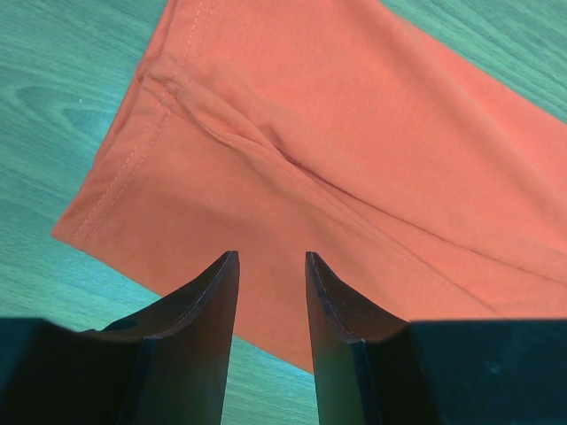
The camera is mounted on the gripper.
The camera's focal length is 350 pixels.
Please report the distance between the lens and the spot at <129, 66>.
18.8 cm
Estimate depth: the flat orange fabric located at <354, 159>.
21.3 cm
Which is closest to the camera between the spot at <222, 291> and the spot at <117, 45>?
the spot at <222, 291>
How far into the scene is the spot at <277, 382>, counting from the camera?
22.0 cm
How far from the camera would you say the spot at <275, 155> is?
20.5 cm
